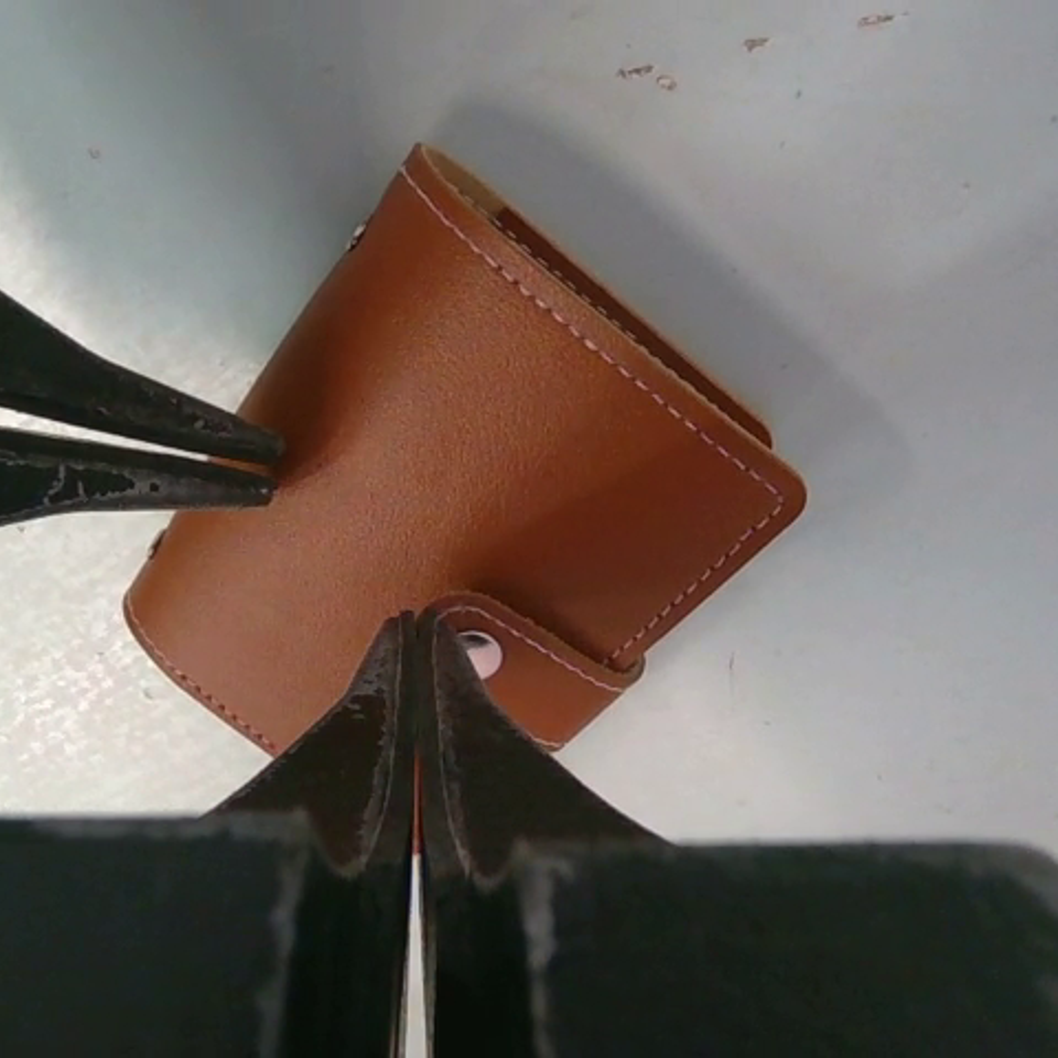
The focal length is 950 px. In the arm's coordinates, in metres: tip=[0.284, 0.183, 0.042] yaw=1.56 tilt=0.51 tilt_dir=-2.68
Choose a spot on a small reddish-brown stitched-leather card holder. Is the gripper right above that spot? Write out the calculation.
Small reddish-brown stitched-leather card holder: pixel (532, 479)
Going straight down, the gripper lands at: (460, 548)
Error right in the picture ≈ 0.016 m
Error up in the picture ≈ 0.025 m
Picture right, in the arm's axes = (cos(yaw), sin(yaw)) = (cos(1.56), sin(1.56)) = (0.011, 1.000)
Picture up, in the arm's axes = (-sin(yaw), cos(yaw)) = (-1.000, 0.011)
Move = error right × picture right + error up × picture up = 0.016 × (0.011, 1.000) + 0.025 × (-1.000, 0.011) = (-0.025, 0.016) m
Goal = tip + move = (0.284, 0.183) + (-0.025, 0.016) = (0.259, 0.199) m
Distance to move = √((-0.025)² + 0.016²) = 0.030 m
Lined up (within 0.02 m)? 0.030 ≥ 0.02, so no
